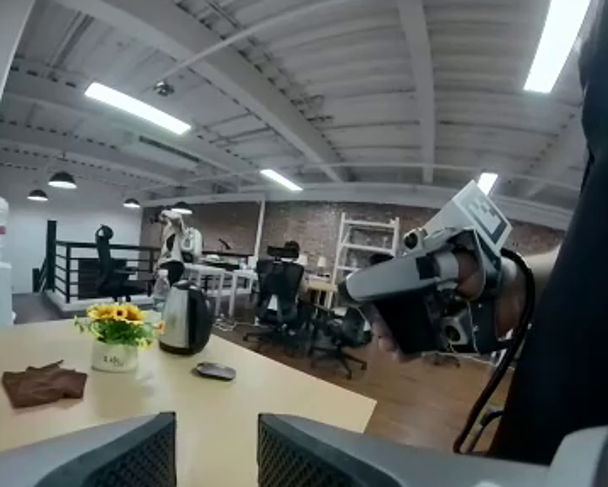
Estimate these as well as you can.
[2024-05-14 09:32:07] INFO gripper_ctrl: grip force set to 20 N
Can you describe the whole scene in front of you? You are in a loft-style office with a white beamed ceiling, bright strip lights and a brick wall at the back. A light-coloured table nearby holds several objects, and a person's hand on the right is holding a gripper-like device. Office chairs, desks and white shelving stand further back.
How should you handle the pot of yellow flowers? Grip the pot gently and keep it upright
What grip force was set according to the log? The grip force was set to 20 N.
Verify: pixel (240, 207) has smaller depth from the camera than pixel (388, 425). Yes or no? no
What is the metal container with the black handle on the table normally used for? Boiling water
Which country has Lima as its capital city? Lima is the capital of Peru.
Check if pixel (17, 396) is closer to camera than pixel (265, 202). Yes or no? yes
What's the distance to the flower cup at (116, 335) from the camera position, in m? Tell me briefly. Approximately 0.46 meters.
